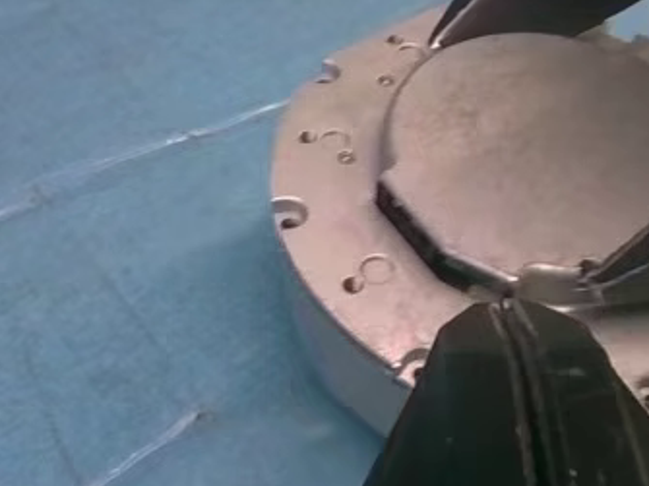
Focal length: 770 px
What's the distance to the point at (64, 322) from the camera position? Maybe 15.8 cm.
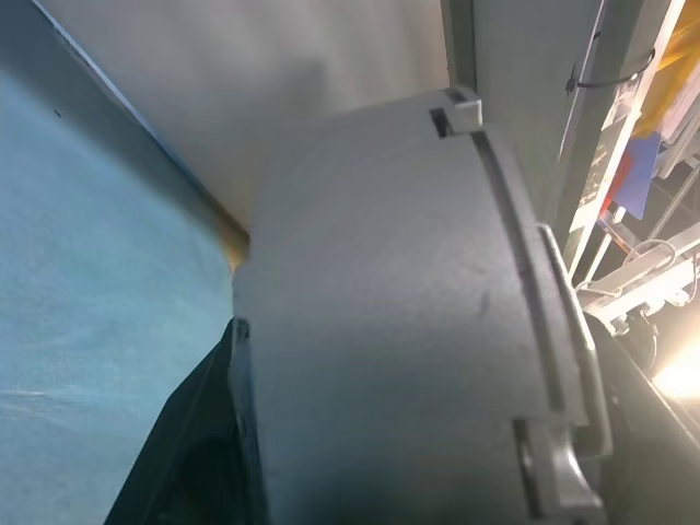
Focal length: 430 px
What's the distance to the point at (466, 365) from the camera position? Maybe 6.0 cm.
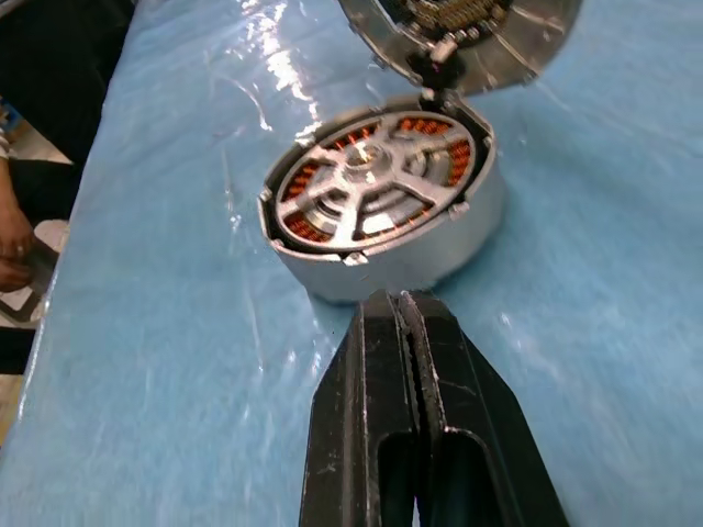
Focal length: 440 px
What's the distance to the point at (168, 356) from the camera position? Maybe 17.0 cm.
